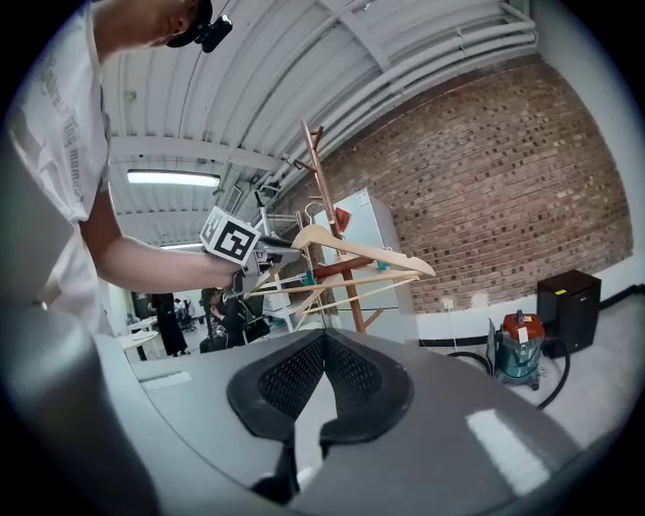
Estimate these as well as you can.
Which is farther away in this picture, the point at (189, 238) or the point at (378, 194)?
The point at (189, 238)
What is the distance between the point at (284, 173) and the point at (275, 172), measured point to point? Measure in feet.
0.5 ft
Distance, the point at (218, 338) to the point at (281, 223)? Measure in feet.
5.7 ft
